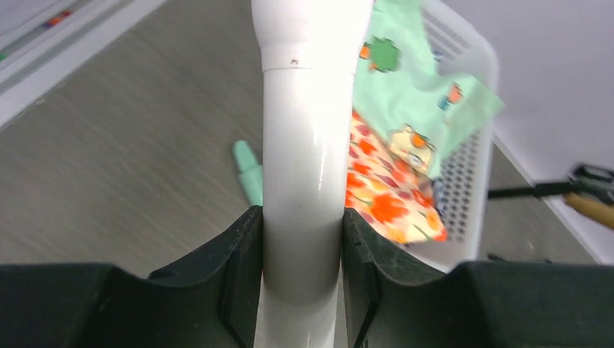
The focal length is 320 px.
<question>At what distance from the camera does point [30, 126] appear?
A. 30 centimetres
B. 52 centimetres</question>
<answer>A. 30 centimetres</answer>
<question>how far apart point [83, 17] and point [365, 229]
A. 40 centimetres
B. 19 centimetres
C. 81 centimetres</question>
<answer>A. 40 centimetres</answer>
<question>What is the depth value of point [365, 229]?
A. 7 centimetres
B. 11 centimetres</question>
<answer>B. 11 centimetres</answer>
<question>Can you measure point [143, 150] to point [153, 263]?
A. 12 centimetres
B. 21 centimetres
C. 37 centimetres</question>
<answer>A. 12 centimetres</answer>
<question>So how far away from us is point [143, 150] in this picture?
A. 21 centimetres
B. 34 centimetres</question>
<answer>B. 34 centimetres</answer>
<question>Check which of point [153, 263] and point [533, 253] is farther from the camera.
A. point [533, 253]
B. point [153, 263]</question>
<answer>A. point [533, 253]</answer>
